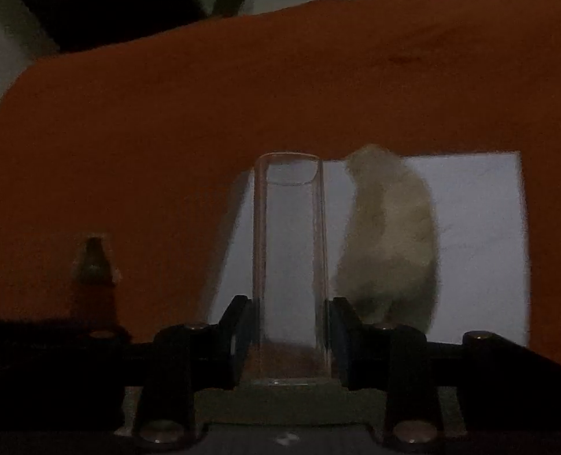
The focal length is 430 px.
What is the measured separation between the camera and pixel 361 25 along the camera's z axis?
72.0 centimetres

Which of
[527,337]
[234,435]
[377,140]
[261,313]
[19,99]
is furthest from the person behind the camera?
[19,99]

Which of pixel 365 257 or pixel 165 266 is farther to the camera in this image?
pixel 165 266

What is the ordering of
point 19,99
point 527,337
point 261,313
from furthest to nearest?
point 19,99 > point 527,337 > point 261,313

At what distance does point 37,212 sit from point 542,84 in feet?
2.976

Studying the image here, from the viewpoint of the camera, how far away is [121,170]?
0.728 m

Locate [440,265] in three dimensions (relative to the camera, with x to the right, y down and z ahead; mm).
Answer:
(173, 42, 443)

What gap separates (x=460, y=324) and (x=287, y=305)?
1.081 ft

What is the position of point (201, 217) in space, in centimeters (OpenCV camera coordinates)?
(-11.7, -1.5, 63.0)

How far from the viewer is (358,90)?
0.648m

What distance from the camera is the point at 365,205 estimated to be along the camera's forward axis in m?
0.402

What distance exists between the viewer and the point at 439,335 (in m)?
0.407

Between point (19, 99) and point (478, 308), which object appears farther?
point (19, 99)

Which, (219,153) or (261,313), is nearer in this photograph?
(261,313)

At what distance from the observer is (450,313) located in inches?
16.20

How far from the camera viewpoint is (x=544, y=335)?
0.375m

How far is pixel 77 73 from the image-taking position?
0.909m

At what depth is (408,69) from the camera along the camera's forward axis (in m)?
0.630

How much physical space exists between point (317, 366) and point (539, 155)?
0.481 metres

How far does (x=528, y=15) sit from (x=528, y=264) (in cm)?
46.9

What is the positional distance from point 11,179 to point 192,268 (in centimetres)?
56.5

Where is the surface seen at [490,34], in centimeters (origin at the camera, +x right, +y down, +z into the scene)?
(34.4, -31.7, 59.5)

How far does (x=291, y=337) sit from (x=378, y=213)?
0.282 metres
